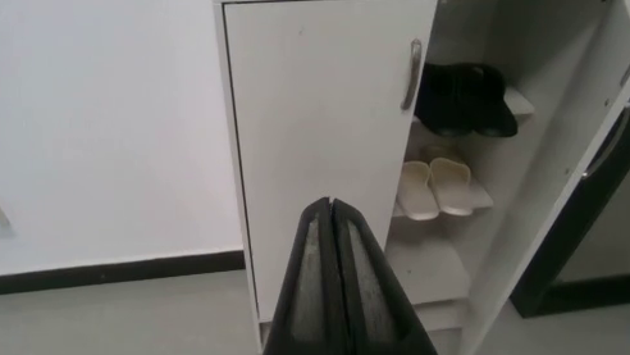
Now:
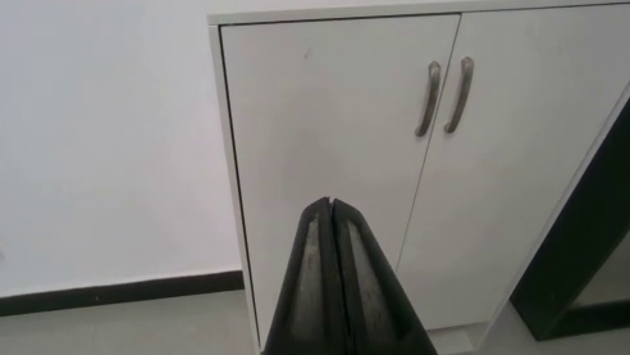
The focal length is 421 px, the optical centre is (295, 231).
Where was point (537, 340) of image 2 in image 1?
[522, 317]
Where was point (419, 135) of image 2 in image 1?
[404, 108]
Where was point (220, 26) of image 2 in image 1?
[224, 4]
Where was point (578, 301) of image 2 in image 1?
[559, 278]
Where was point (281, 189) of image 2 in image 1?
[278, 158]
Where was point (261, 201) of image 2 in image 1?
[260, 170]
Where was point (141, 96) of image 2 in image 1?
[149, 79]
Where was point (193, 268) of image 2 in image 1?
[196, 248]
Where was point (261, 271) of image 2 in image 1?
[260, 239]
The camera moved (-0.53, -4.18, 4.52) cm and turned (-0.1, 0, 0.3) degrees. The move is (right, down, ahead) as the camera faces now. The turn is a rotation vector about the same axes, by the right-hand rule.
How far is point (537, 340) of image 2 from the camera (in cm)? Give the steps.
Same point in image 1: (522, 317)
Lens distortion: small
Corrected for the turn = (522, 317) rotated by (0.1, 0, -0.3) degrees = (522, 315)
Disparity in y = 315 - 340 = -25 px
Pixels from centre = 315 - 231 = 84 px
Depth = (focal length * move down - pixels from centre * move ahead) / disparity = (421 * (-4.18) - 84 * 4.52) / (-25) = (-1759.78 - 379.68) / (-25) = -2139.46 / (-25) = 85.6 cm
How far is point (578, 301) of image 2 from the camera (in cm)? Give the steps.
Same point in image 1: (559, 278)
Lens distortion: small
Corrected for the turn = (559, 278) rotated by (0.1, 0, -0.3) degrees = (559, 276)
Disparity in y = 276 - 301 = -25 px
Pixels from centre = 276 - 231 = 45 px
Depth = (focal length * move down - pixels from centre * move ahead) / disparity = (421 * (-4.18) - 45 * 4.52) / (-25) = (-1759.78 - 203.4) / (-25) = -1963.18 / (-25) = 78.5 cm
